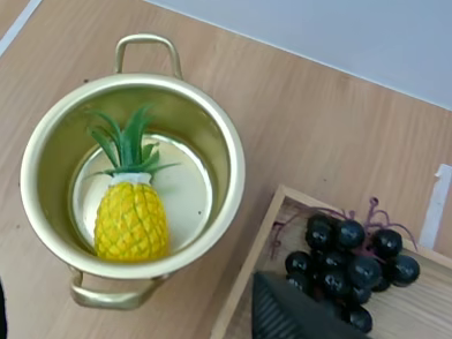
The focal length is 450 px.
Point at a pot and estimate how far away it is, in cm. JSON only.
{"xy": [200, 189], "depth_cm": 39.3}
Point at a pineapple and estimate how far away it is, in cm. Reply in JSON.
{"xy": [130, 233], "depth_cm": 32.5}
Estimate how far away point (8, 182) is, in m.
0.411
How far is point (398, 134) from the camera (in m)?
0.412
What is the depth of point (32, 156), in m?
0.339
